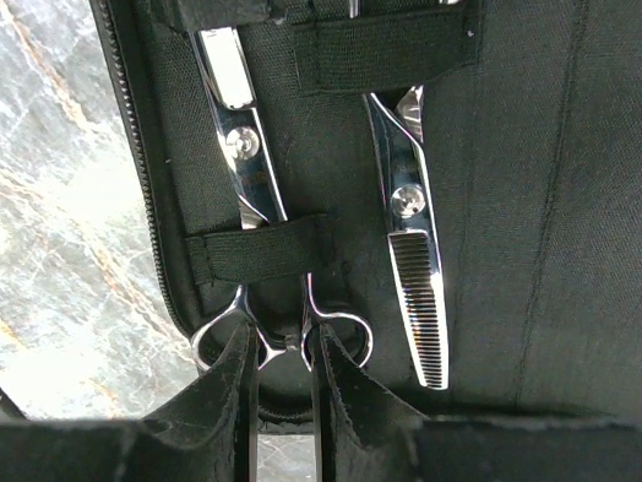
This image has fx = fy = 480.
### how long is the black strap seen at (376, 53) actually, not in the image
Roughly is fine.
around 4 cm

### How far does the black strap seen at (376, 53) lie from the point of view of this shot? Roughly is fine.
About 10 cm.

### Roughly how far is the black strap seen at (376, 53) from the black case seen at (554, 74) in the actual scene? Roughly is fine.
roughly 5 cm

